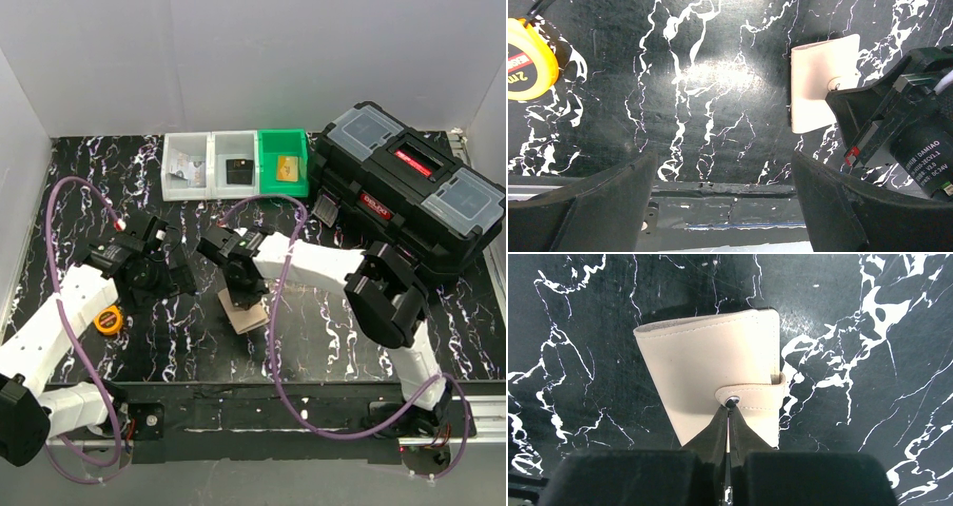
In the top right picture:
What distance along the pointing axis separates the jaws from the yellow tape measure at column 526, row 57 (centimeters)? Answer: approximately 7.1 centimeters
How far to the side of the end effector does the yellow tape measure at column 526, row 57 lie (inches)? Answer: left: 6.0 inches
